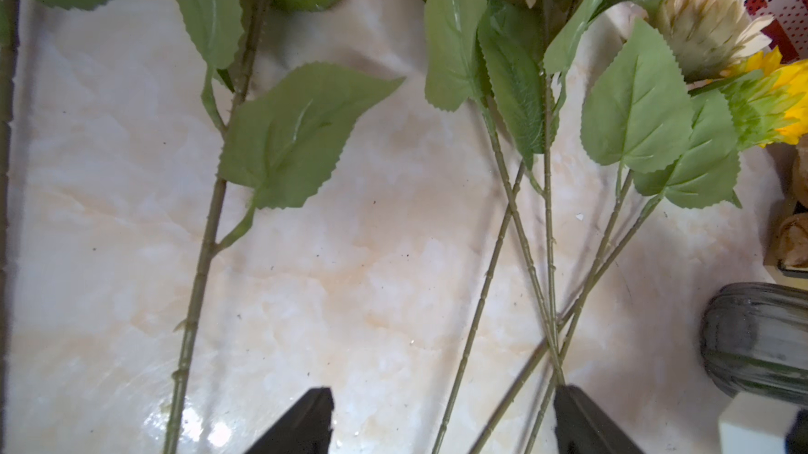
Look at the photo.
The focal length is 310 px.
Relative to the gripper, the yellow sunflower @ (x=774, y=109) is on the right.
By my estimate, the yellow sunflower @ (x=774, y=109) is 0.238 m from the camera.
The up/down offset of the yellow sunflower @ (x=774, y=109) from the tool axis, in the gripper's own frame, is 0.058 m up.
